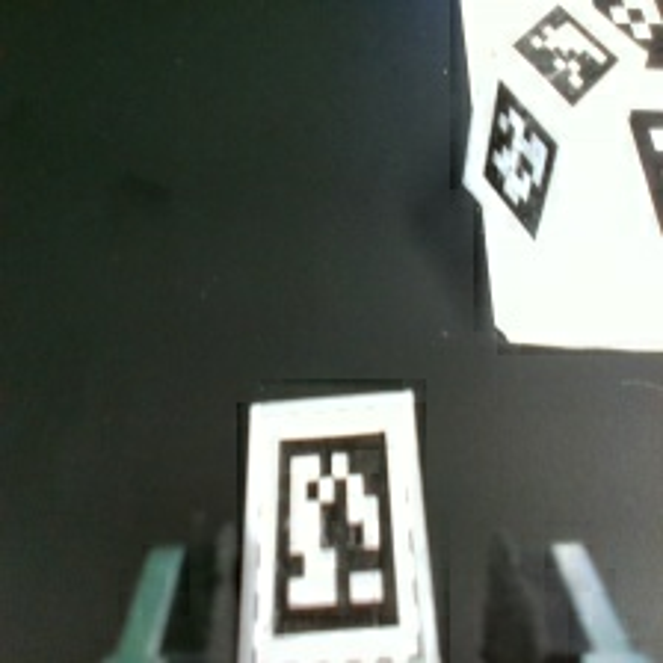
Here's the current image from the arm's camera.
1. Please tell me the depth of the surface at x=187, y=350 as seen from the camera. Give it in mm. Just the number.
131
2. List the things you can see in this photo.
Two white objects with black-and-white markers, a dark surface, two blurry gripper fingers
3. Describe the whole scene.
A camera looks down at a dark surface with two white objects on it, both carrying black-and-white square-patterned markers. One is at the bottom centre with a single marker in view, and the other is cut off at the upper right with several markers. Two blurry gripper fingers, one green and one pale, show at the bottom edge.
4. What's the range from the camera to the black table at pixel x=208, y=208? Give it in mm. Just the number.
153
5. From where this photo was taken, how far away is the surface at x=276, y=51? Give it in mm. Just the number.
185
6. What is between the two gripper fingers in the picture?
A white block-like object with a black-and-white marker is between the gripper fingers.
